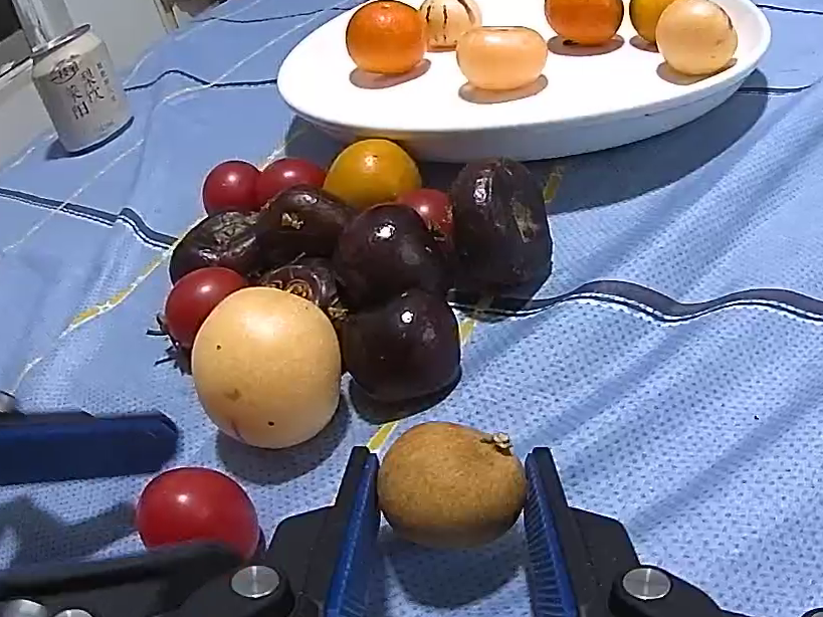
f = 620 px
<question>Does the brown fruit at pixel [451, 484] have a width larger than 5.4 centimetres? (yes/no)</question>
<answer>No</answer>
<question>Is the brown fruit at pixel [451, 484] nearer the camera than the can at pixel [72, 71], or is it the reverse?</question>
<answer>The nearer one is the brown fruit.</answer>
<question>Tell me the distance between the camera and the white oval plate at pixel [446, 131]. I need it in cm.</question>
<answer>The camera is 21.5 centimetres from the white oval plate at pixel [446, 131].</answer>
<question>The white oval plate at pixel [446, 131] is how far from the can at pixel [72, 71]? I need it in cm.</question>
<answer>Roughly 34.2 centimetres.</answer>
